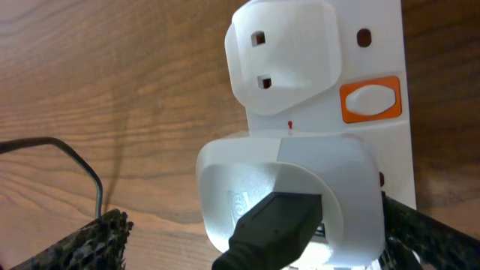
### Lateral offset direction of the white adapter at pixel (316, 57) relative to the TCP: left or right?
right

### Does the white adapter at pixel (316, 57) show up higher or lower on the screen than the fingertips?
higher

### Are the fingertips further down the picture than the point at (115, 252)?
no

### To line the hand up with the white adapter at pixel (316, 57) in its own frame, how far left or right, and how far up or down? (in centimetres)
right by 3.0 / up by 5.9

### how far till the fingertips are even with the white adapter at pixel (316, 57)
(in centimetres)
2.5

